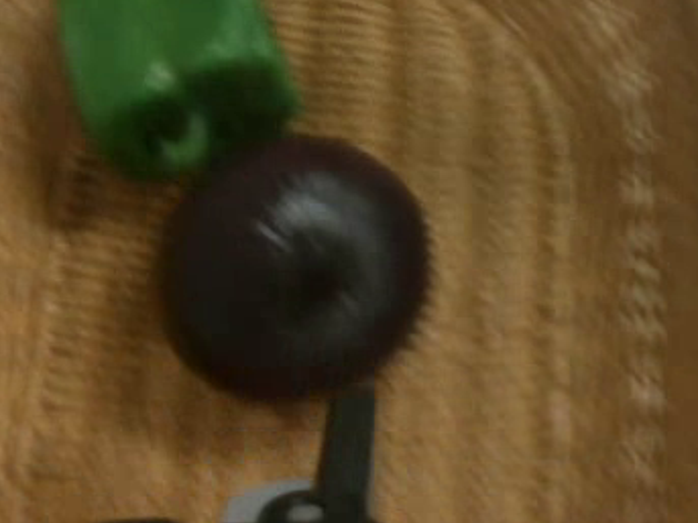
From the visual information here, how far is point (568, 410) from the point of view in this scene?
1.240 feet

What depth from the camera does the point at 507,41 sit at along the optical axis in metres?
0.417

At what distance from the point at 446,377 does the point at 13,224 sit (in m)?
0.150

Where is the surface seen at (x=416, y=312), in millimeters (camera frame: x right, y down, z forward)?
(19, 15, 355)

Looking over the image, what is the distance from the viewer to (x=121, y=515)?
38.5 centimetres

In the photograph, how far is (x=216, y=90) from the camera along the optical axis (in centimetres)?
36.9

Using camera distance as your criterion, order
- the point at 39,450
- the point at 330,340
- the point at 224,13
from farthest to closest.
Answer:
the point at 39,450
the point at 224,13
the point at 330,340

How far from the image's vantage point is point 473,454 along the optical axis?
37.9cm

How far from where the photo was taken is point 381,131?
413mm

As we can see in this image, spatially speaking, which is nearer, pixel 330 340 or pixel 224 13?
pixel 330 340

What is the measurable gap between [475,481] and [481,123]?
0.390ft

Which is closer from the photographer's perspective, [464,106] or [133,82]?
[133,82]

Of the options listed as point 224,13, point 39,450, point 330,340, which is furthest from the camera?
point 39,450

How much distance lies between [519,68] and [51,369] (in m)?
0.182

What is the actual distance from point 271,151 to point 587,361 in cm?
11.9

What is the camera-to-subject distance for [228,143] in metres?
0.390

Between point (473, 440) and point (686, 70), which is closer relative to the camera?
point (686, 70)

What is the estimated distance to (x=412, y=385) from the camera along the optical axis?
38.7cm

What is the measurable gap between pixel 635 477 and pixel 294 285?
115 mm

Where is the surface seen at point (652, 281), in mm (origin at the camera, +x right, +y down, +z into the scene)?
(91, 6, 366)

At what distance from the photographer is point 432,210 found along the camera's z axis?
1.323 feet

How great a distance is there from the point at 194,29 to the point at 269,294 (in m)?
0.086

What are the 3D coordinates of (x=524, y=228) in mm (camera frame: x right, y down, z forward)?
(57, -11, 398)
